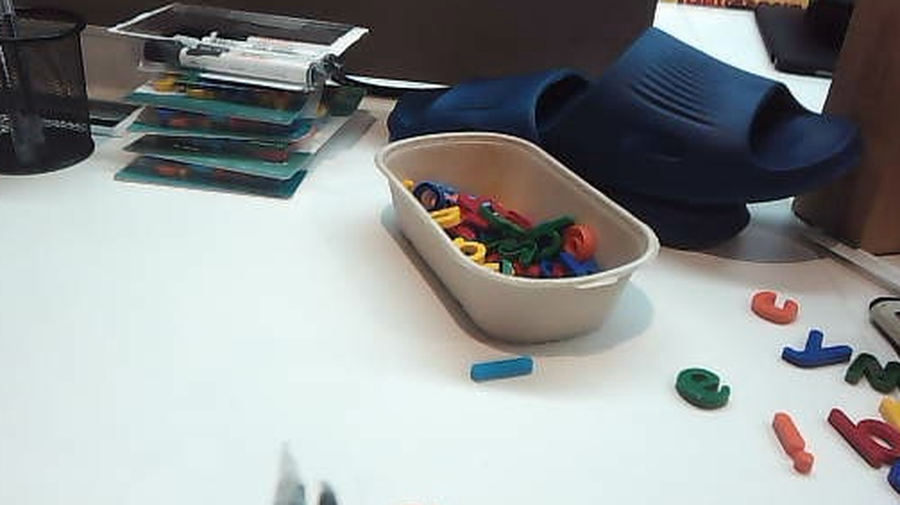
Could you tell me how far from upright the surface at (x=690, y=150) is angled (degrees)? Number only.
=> 21
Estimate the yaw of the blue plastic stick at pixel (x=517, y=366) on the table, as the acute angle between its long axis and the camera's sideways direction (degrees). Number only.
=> 16
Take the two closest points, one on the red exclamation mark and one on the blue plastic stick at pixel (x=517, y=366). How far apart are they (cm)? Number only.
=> 10.8
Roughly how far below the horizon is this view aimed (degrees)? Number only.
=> 30
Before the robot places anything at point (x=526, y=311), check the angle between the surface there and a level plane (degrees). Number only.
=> 70
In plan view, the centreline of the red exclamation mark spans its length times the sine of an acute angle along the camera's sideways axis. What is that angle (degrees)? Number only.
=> 4
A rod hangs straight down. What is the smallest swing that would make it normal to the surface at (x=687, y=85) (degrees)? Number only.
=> 27
